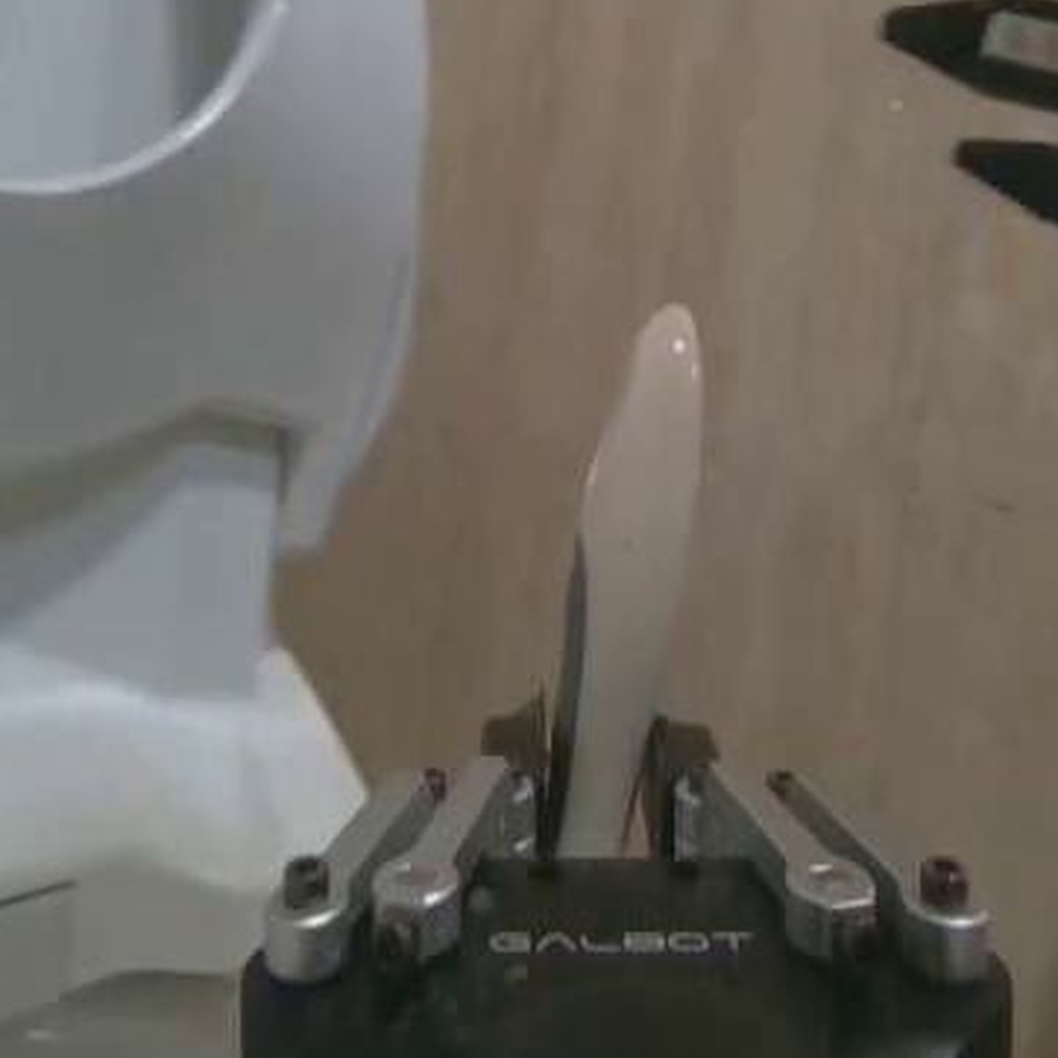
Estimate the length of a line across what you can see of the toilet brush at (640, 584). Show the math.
Physical span ≈ 2.0 cm
Edge pixels: (573, 574), (680, 591)
Apparent span = sqrt((680 - 573)^2 + (591 - 574)^2) = 108 px
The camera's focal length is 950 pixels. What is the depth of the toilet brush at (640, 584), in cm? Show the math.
Distance = focal length * physical span / apparent span = 950 * 2.0 / 108 = 17.6 cm
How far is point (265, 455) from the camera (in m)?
0.392
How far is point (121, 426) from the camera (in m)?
0.327
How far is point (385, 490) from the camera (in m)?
0.744
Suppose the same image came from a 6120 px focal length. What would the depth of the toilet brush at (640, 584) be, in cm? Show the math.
Distance = focal length * physical span / apparent span = 6120 * 2.0 / 108 = 113.3 cm
